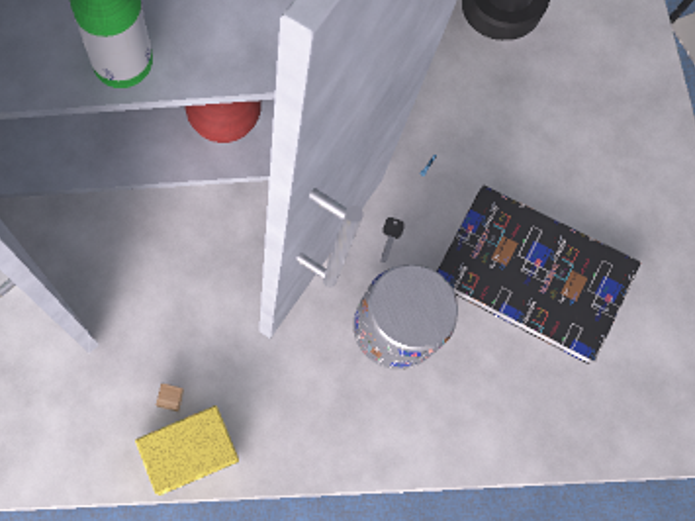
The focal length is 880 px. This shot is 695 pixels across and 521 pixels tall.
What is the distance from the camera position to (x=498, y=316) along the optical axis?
3.134 ft

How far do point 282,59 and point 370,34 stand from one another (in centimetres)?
8.3

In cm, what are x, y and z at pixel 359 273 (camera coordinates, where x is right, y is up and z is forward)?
(1.1, -1.3, 95.2)

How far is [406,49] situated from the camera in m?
0.554

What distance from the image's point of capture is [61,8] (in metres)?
0.761

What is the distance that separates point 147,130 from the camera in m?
0.956

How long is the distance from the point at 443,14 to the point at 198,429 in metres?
0.460

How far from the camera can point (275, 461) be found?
0.892 metres

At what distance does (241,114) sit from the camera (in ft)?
2.964

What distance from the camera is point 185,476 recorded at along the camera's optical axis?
0.841 metres

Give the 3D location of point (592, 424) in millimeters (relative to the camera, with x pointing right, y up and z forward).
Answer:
(233, -159, 938)

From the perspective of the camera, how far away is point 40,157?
36.77 inches

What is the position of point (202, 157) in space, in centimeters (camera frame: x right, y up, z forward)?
(-15.8, 11.3, 95.4)

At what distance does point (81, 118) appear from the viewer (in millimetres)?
951
